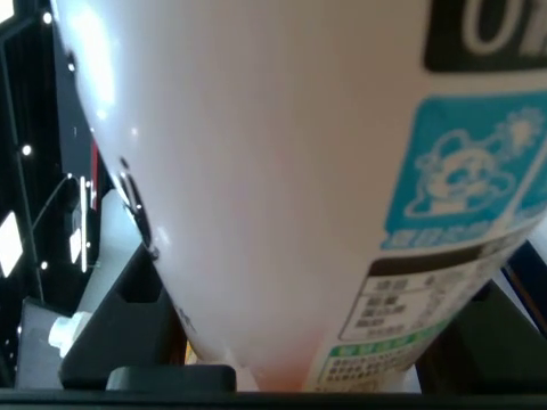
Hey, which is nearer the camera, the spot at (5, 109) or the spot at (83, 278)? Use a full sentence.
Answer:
In the depth comparison of the spot at (5, 109) and the spot at (83, 278), the closer one is the spot at (5, 109).
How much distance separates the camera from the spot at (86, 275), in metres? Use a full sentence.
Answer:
From the lens, the spot at (86, 275) is about 3.85 metres away.
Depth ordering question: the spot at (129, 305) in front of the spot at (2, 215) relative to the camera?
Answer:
yes
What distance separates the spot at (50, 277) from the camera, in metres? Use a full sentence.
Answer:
Measured from the camera, the spot at (50, 277) is 3.56 metres away.
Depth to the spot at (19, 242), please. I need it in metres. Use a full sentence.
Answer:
The distance from the camera to the spot at (19, 242) is 3.09 metres.
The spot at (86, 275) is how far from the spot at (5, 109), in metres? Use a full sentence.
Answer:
The segment joining the spot at (5, 109) and the spot at (86, 275) has a length of 1.77 metres.
